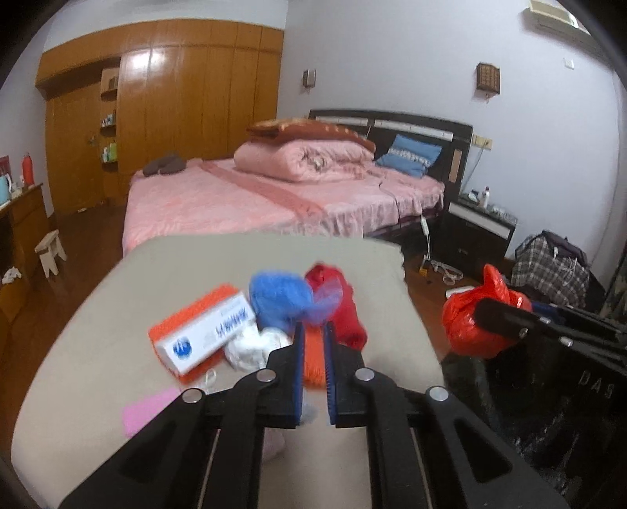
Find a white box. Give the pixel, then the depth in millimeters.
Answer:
(203, 333), 200 millimeters

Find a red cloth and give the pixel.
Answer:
(345, 309)

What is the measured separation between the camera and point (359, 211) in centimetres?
103.9

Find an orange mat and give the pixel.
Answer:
(309, 352)

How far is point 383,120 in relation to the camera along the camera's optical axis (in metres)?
1.85

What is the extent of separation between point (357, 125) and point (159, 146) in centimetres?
238.1

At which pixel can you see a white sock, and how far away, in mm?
[254, 348], 219 mm

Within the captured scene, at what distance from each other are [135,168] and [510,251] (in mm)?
3943

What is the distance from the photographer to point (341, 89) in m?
2.09

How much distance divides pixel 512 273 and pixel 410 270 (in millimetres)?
739

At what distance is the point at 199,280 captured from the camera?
1.192 ft

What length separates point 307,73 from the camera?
2238mm

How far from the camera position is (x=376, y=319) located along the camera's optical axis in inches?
12.86

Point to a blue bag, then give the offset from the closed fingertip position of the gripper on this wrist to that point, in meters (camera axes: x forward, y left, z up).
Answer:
[278, 297], offset (0.089, 0.032, 0.006)

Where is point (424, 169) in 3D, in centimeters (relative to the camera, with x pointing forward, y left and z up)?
(155.3, -83.0, 72.8)

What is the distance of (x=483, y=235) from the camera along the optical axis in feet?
4.02

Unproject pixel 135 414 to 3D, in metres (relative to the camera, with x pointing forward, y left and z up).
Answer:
(0.147, 0.169, -0.139)

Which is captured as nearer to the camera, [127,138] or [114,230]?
[114,230]

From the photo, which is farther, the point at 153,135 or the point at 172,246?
the point at 153,135

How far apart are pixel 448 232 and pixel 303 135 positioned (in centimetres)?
110.9

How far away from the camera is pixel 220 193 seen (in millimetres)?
982

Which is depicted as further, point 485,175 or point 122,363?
point 485,175
